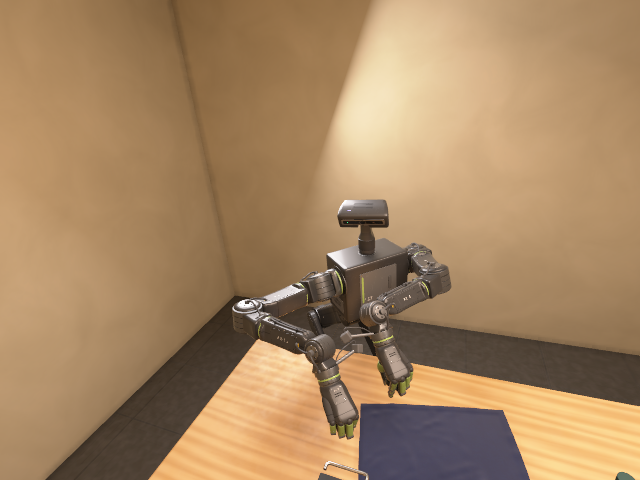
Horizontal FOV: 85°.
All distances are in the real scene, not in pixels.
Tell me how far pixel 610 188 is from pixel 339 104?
1562 millimetres

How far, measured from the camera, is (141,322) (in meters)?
2.246

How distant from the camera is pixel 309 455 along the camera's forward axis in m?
0.965

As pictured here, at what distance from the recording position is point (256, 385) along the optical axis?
3.969 ft

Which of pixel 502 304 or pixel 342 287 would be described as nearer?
pixel 342 287

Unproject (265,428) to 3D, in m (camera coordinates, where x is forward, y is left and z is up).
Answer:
(1.053, 0.164, -0.566)

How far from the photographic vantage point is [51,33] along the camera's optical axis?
1646mm

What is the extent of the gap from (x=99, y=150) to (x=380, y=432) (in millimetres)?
1940

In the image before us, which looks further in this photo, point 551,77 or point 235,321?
point 551,77

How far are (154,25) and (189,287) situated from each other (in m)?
1.751

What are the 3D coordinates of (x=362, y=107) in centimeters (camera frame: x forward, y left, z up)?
(213.8, -25.9, 80.7)

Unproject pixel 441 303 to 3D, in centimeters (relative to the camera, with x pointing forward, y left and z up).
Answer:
(249.2, -86.3, -45.1)

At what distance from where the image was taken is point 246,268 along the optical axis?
9.894 feet

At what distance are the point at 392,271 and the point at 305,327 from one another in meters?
1.494

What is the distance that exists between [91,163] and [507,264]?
249.0 centimetres

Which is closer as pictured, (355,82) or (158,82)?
(355,82)

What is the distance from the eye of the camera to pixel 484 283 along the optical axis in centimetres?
232.0

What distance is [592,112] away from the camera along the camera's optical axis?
1.758 m

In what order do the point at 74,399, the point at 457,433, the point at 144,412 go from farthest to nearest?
the point at 144,412, the point at 74,399, the point at 457,433

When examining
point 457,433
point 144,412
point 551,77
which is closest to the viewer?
point 457,433

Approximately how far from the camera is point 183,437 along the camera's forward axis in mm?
1049

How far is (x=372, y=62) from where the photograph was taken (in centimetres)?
201.7

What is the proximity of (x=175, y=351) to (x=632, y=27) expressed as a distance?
3.179 metres
